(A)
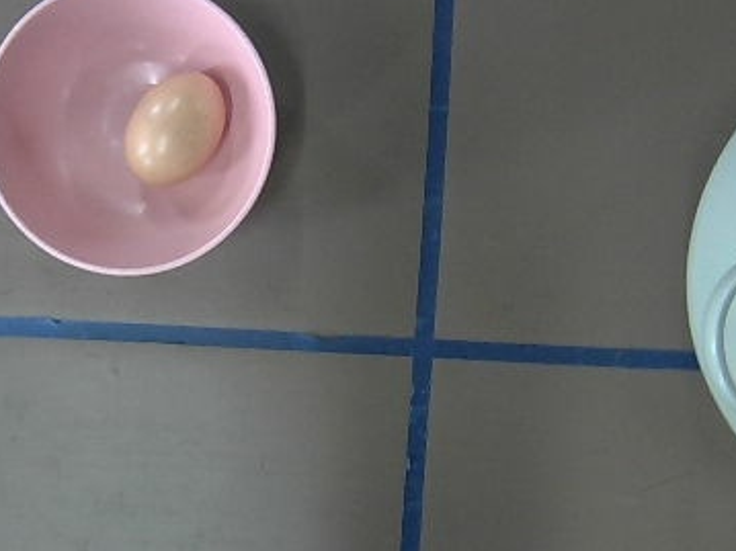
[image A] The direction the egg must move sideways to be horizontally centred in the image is right.
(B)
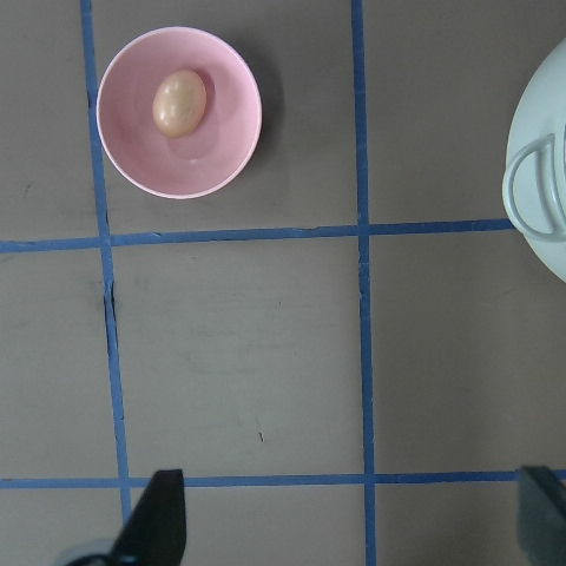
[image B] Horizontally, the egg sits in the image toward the left.
